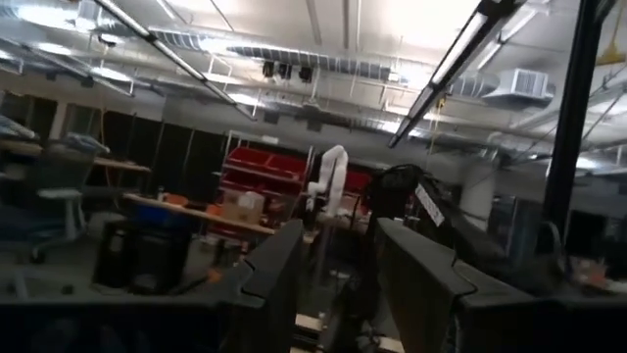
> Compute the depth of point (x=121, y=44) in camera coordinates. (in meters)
4.42
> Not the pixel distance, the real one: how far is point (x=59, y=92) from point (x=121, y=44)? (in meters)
1.37
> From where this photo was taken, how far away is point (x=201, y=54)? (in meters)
4.26
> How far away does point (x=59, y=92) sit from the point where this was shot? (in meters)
4.79
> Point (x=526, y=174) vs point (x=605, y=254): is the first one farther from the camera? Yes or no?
yes
